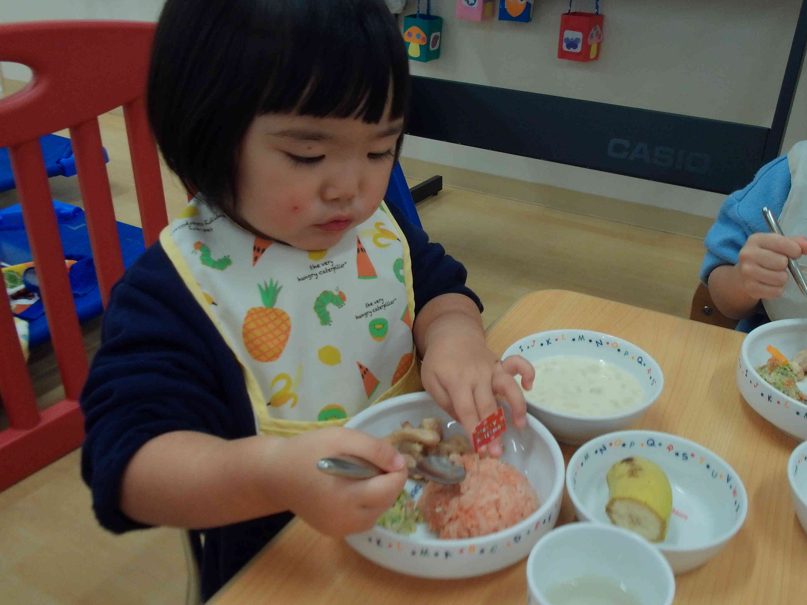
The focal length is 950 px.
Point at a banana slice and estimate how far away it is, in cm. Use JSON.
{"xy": [640, 497], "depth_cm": 56.7}
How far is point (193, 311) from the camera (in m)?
0.674
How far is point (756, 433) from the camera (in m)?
0.691
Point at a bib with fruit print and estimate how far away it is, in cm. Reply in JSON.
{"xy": [304, 315], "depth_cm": 74.6}
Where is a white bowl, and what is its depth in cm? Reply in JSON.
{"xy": [474, 550], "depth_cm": 53.4}
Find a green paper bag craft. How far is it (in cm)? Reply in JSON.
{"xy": [423, 22], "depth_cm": 215.9}
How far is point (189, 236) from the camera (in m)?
0.704
